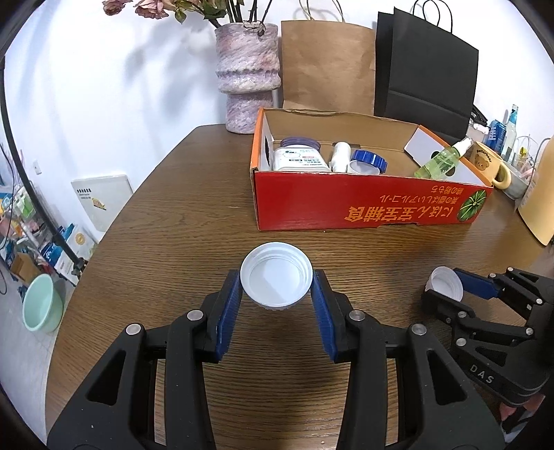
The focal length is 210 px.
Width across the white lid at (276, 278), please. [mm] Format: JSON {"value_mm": 39}
